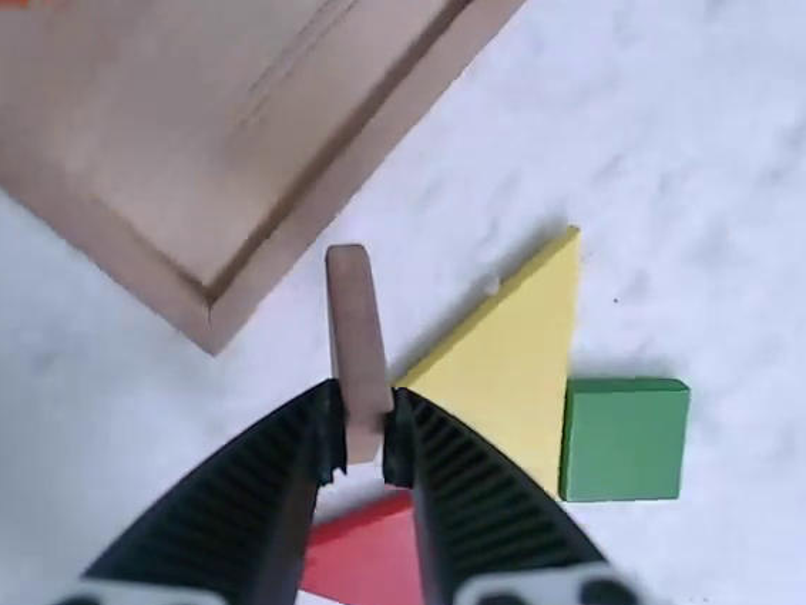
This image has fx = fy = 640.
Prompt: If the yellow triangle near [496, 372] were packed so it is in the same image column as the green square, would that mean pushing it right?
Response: yes

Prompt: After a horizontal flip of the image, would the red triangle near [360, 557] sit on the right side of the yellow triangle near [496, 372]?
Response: yes

